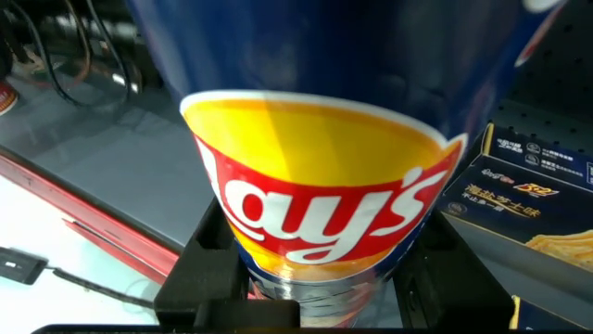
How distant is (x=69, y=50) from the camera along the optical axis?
403 millimetres

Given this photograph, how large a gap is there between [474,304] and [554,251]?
0.300 meters

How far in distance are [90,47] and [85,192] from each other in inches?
7.65

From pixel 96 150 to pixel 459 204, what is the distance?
42.1 centimetres

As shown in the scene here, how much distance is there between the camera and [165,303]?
0.218 feet

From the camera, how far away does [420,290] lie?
7.6 centimetres

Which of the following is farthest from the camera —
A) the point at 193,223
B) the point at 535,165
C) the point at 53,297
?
the point at 53,297

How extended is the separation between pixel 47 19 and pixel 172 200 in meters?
0.281

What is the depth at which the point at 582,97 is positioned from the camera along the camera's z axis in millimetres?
238

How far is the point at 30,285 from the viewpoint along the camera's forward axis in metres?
1.222

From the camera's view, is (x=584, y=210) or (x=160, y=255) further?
(x=160, y=255)

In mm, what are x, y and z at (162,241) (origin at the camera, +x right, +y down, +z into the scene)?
(-140, 80, 320)

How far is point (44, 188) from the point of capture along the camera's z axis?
36.5 cm

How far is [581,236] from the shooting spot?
0.247 m

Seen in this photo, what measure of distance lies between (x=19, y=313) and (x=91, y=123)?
4.204 feet

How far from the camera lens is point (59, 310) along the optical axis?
1174mm

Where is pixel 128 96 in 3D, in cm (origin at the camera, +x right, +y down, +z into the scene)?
(-23.3, -9.9, 42.2)

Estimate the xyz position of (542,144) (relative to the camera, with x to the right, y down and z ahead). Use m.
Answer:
(0.195, -0.017, 0.234)

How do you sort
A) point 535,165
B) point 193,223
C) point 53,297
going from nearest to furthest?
point 535,165 → point 193,223 → point 53,297

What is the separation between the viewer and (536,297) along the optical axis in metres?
0.271

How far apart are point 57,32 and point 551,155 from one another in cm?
54.6

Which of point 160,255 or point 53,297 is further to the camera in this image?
point 53,297

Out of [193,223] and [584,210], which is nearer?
[584,210]
